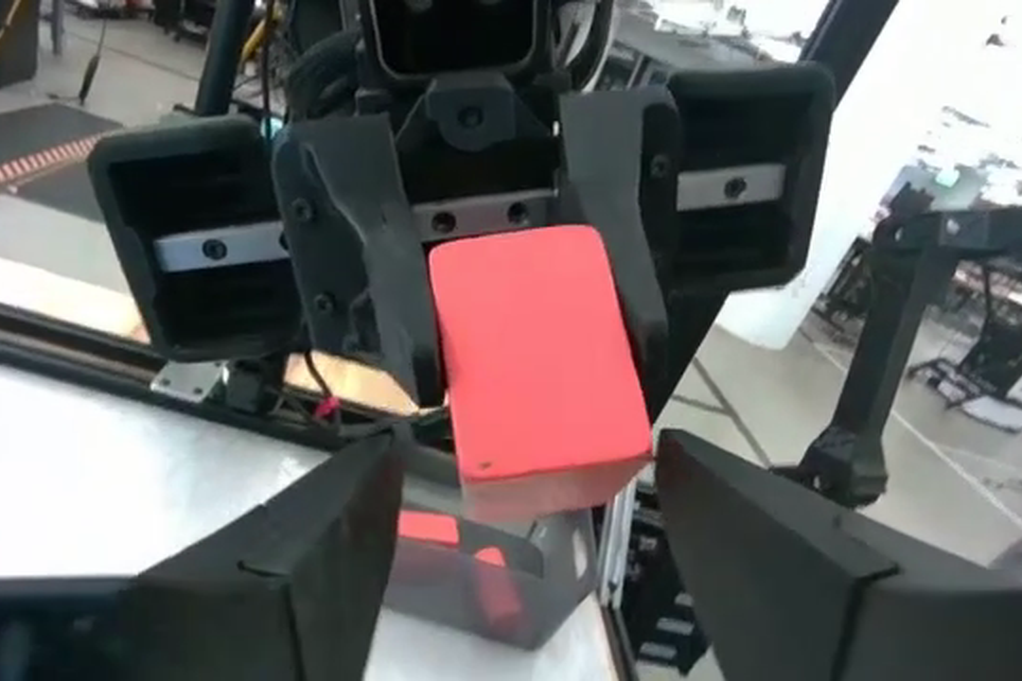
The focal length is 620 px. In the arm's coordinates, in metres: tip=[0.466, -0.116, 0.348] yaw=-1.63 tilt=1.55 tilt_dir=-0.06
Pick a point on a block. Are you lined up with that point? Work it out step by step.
Block: pixel (540, 360)
Going straight down, the gripper lands at: (533, 452)
Gap right in the image ≈ -0.009 m
Gap up in the image ≈ -0.011 m, after correcting for the viewing angle (in raw pixels, the point is above the landing spot)
Image right, in the arm's axes = (cos(yaw), sin(yaw)) = (cos(-1.63), sin(-1.63)) = (-0.059, -0.998)
Image up, in the arm's axes = (-sin(yaw), cos(yaw)) = (0.998, -0.059)
Move = gap right × image right + gap up × image up = -0.009 × (-0.059, -0.998) + (-0.011) × (0.998, -0.059) = (-0.010, 0.010) m
Goal = tip + move = (0.466, -0.116) + (-0.010, 0.010) = (0.456, -0.106) m
Distance to move = √((-0.010)² + 0.010²) = 0.014 m
Lined up (within 0.02 m)? 0.014 < 0.02, so yes
